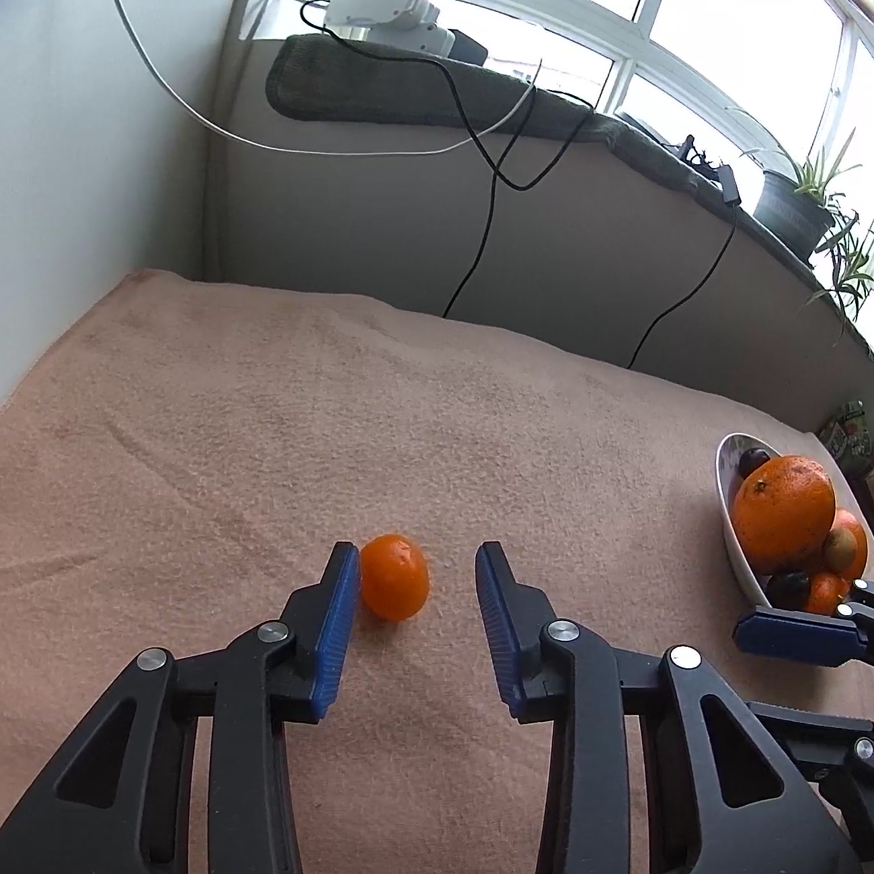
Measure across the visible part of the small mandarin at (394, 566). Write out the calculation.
Real size: about 3.0 cm
Edge pixels: (394, 533), (396, 624)
Size in the image = sqrt((396 - 394)^2 + (624 - 533)^2) = 91 px
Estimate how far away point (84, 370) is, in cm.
16.1
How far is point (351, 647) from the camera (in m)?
0.12
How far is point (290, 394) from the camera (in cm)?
18.9
